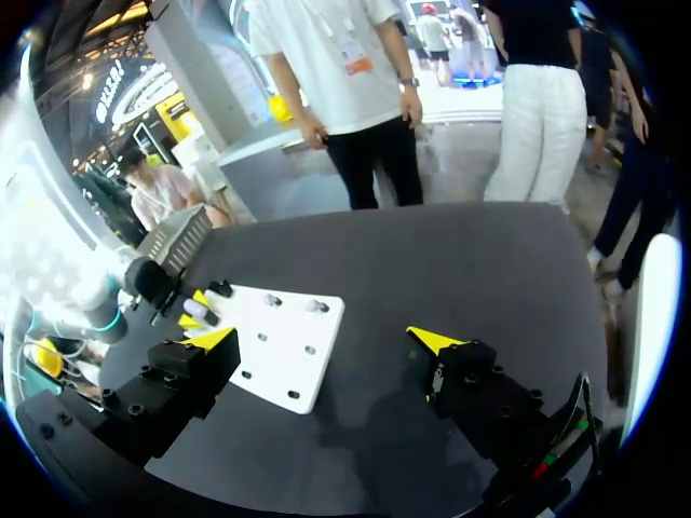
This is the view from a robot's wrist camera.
**Is the spot at <170, 189> nearer the camera than the board at <289, 357> is? (yes/no)**
no

**From the camera, how far is the spot at <373, 295>? Use a full sentence.**
The z-distance from the camera to the spot at <373, 295> is 11.6 inches.

**Quick check: how far is the spot at <373, 295> from the board at <289, 357>? Use a full sentence.**
The Euclidean distance from the spot at <373, 295> to the board at <289, 357> measures 5.4 inches.

**Along the viewing direction, how far away is the spot at <425, 411>? Use a full sentence.**
The depth of the spot at <425, 411> is 6.9 inches.

**At what distance from the camera does the spot at <389, 437> appear? Use a full sentence.**
The distance between the lens and the spot at <389, 437> is 6.7 inches.

**how far away is the spot at <496, 302> from the camera in this shot
Use a full sentence.**
Along the camera's viewing axis, the spot at <496, 302> is 8.5 inches out.

**which is deeper the spot at <502, 204> or the spot at <285, 186>
Use a full sentence.**
Comparing the spot at <285, 186> and the spot at <502, 204>, the more distant object is the spot at <285, 186>.

